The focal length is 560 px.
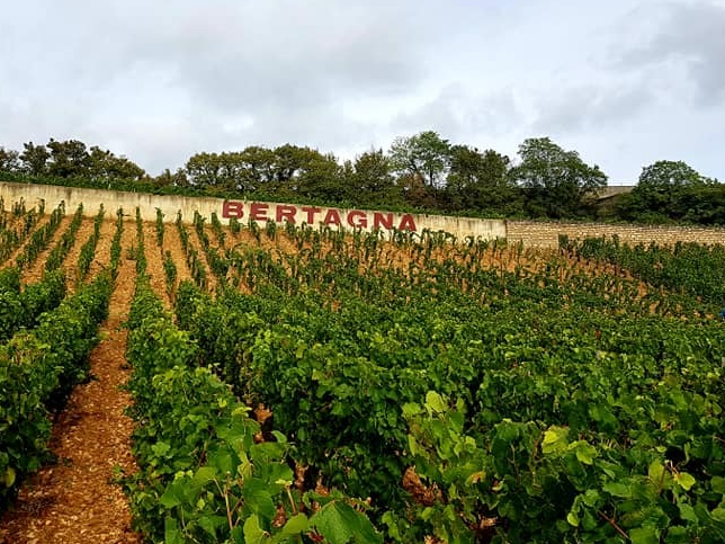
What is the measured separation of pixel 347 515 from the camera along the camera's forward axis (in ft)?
5.94

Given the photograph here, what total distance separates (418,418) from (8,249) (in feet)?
92.1

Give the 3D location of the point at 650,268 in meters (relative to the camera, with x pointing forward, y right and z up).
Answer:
(35.27, 17.20, 0.32)

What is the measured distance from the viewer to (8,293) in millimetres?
11881

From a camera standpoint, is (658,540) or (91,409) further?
(91,409)

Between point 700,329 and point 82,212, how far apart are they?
107ft

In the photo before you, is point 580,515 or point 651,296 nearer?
point 580,515

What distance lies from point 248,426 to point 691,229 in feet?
151

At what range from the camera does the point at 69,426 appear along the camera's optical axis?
8.72m

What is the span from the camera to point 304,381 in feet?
19.1

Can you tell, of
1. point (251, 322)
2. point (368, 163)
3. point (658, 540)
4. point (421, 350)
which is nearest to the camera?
point (658, 540)

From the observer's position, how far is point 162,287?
24278 mm

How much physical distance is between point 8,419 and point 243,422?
2762mm

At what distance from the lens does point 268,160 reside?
71.5 meters

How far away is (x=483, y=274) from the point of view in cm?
3186

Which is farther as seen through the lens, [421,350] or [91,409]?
[91,409]

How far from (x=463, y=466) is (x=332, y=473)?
2.33 m

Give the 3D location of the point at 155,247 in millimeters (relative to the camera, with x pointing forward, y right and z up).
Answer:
(30223, -11538, 1398)

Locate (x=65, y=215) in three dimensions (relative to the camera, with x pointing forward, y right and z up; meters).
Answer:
(33.47, -18.65, 3.54)

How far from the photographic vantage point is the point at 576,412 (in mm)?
5106

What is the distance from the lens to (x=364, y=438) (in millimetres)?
5445

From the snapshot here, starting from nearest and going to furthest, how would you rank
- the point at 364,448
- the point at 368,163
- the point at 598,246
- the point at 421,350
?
the point at 364,448, the point at 421,350, the point at 598,246, the point at 368,163

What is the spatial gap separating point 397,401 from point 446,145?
229 feet
